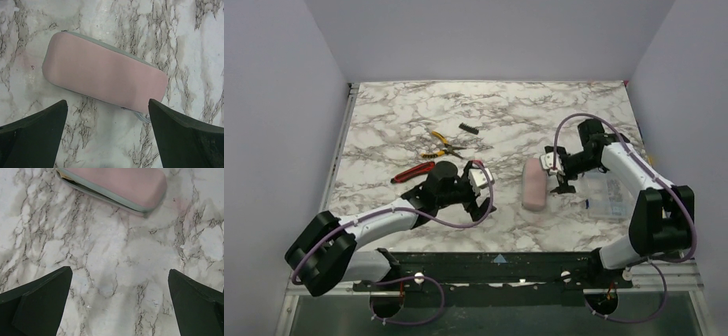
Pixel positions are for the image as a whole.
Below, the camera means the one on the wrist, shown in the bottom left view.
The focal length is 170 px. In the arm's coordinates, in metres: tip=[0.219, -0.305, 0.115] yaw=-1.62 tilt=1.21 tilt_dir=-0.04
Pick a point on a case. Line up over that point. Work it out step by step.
Case: pixel (111, 178)
Where the gripper would land: (122, 287)
Offset right in the image ≈ -0.014 m
Offset up in the image ≈ 0.142 m
Image right, in the arm's axes = (cos(yaw), sin(yaw)) = (cos(-1.62), sin(-1.62)) = (-0.049, -0.999)
Image up, in the arm's axes = (-sin(yaw), cos(yaw)) = (0.999, -0.049)
Move = offset right × image right + offset up × image up = -0.014 × (-0.049, -0.999) + 0.142 × (0.999, -0.049) = (0.143, 0.007) m
Target = tip + move = (0.219, -0.305) + (0.143, 0.007) = (0.362, -0.298) m
Distance to move = √(0.143² + 0.007²) = 0.143 m
Lined up to begin with (within 0.02 m)? 0.143 ≥ 0.02, so no
